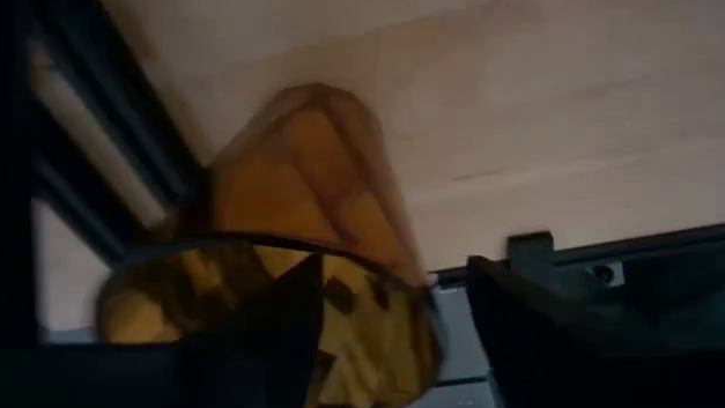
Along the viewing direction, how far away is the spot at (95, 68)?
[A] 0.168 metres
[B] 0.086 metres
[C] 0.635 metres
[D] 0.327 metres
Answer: [A] 0.168 metres
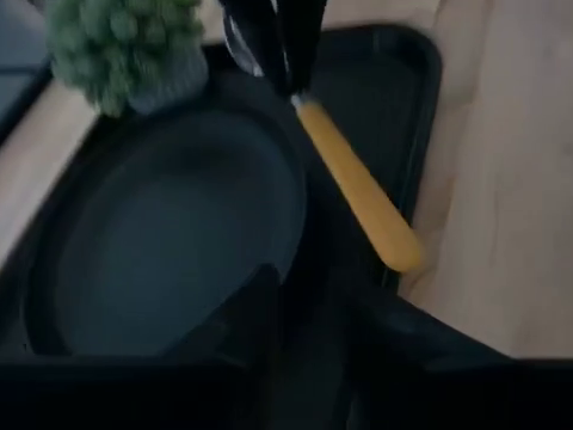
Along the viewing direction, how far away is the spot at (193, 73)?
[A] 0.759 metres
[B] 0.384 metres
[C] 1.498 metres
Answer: [B] 0.384 metres
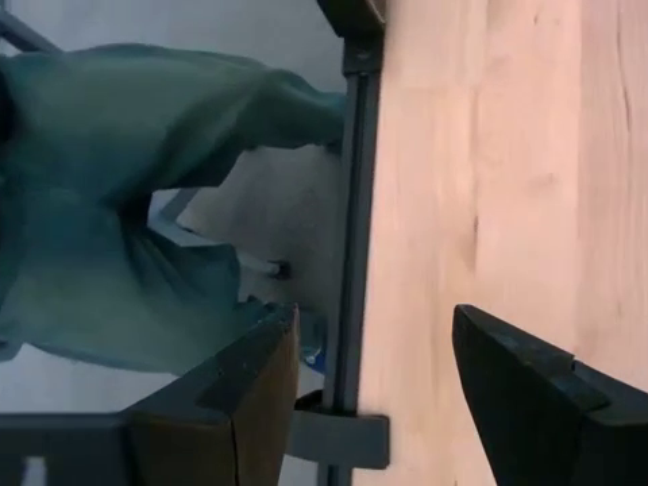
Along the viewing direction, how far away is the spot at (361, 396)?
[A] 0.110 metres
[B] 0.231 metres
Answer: [B] 0.231 metres
